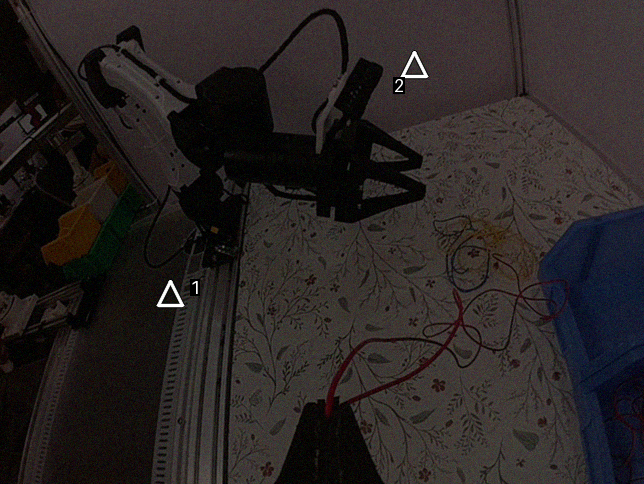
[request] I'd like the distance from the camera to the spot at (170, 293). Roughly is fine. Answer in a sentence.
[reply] In this image, the depth of the spot at (170, 293) is roughly 63 centimeters.
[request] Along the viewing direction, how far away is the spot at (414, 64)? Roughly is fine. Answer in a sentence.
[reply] Along the camera's viewing axis, the spot at (414, 64) is 69 centimeters out.
